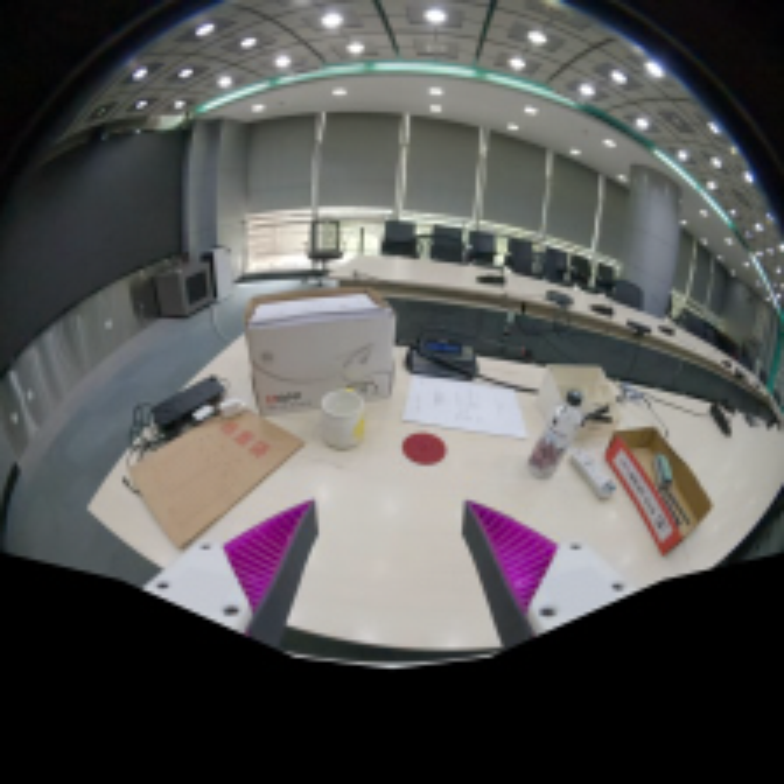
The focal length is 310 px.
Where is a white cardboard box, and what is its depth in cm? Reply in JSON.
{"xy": [320, 344], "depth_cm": 59.7}
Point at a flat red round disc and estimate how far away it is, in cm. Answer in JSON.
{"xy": [425, 449], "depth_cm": 61.0}
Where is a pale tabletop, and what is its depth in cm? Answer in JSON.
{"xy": [386, 498], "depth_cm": 50.4}
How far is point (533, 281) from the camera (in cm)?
231.4
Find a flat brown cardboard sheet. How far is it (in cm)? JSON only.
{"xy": [211, 474], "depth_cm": 49.0}
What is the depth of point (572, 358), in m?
2.274
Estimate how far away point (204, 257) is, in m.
3.224
